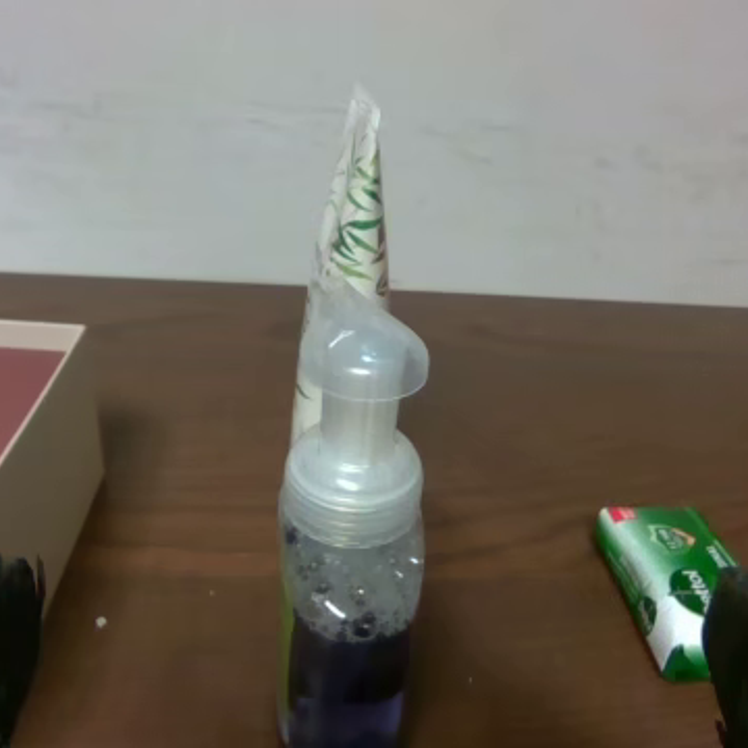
Input: Along the gripper's forward direction, how far do the fingertips have left to the green packet in inches? Roughly is fine. Answer in a sentence.
Output: Measured along the approach axis, the fingertips are short of the green packet by 7 inches.
Input: For alignment with the green packet, would you move the gripper left or right? Tell me briefly.
Output: Measured against the claw, the green packet lies right.
Input: I want to know the distance between the gripper fingertips and the bottle at <350, 497>. Report lengths in inches. Roughly is fine. Answer in a sentence.
Output: Measured at the fingertips, my distance to the bottle at <350, 497> is 4 inches.
